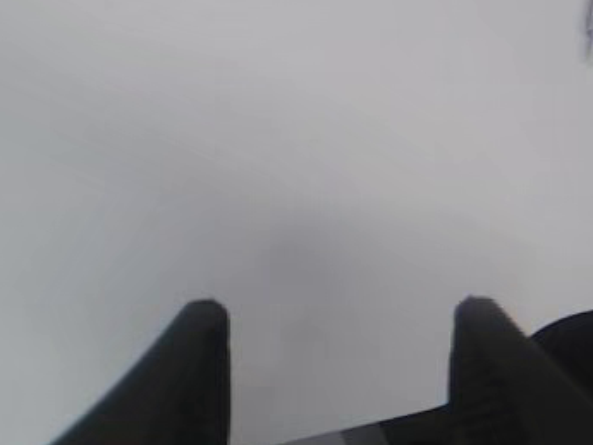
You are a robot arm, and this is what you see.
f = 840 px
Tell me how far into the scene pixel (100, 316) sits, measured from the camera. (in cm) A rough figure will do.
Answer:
approx. 30 cm
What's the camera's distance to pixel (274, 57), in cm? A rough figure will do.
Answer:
approx. 28 cm
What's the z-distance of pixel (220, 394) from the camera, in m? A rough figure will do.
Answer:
approx. 0.11 m
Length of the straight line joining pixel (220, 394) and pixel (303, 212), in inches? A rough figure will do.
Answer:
approx. 7 in
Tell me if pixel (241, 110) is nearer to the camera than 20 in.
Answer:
yes
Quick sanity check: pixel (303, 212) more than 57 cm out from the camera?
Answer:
no
